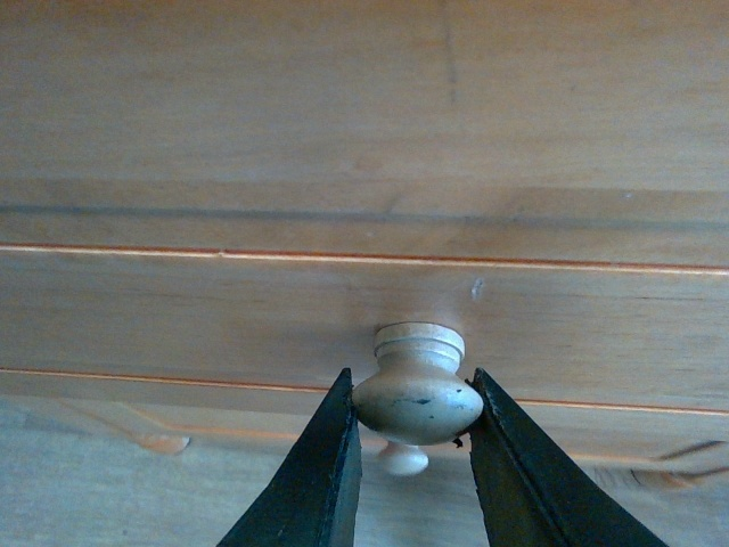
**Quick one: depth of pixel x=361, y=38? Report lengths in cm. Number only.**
4.0

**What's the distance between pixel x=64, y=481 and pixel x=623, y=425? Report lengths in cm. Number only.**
44.4

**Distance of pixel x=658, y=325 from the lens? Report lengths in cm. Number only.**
7.6

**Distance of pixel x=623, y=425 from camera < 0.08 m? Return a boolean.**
false

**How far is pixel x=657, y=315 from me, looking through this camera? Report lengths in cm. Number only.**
7.3

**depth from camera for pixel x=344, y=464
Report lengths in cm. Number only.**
7.1

